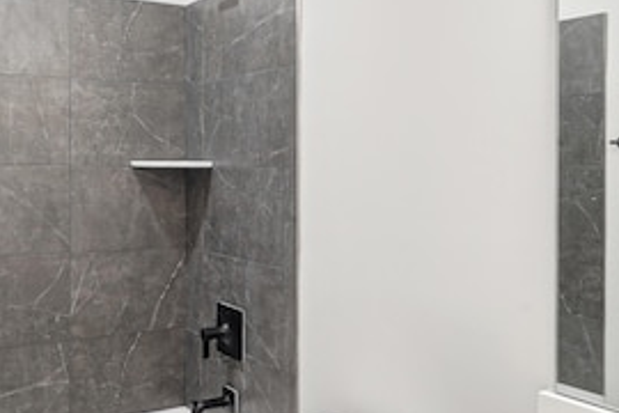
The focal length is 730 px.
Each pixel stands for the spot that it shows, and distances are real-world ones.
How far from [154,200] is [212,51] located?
0.63m

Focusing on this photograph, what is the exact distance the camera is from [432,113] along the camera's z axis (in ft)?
5.89

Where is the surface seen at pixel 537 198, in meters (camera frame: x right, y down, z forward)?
(0.47, -0.02, 1.56)

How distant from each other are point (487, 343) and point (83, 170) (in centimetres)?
163

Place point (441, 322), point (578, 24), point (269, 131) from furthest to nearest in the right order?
point (269, 131), point (441, 322), point (578, 24)

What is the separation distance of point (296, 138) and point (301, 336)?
2.01 feet

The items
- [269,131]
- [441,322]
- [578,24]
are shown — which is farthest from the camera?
[269,131]

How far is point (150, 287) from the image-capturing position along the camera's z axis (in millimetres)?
2826

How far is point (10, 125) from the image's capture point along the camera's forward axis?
98.0 inches

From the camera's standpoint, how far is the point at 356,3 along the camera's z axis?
2.01 metres

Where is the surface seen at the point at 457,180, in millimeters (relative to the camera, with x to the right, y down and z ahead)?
(343, -65, 1739)

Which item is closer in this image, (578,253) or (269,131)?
(578,253)

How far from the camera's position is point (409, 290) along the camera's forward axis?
1888mm

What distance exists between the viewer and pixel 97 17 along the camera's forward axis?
2667mm

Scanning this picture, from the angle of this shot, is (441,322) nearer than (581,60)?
No

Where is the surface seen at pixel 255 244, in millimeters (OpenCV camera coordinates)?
(-188, 125, 2464)

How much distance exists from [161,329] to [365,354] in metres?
1.11

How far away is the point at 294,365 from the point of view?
7.56 ft

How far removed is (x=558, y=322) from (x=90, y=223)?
176 cm

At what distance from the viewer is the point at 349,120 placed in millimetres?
2057

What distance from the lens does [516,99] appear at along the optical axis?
5.21 feet

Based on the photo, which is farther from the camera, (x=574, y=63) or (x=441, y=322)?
(x=441, y=322)

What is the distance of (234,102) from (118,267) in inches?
31.0
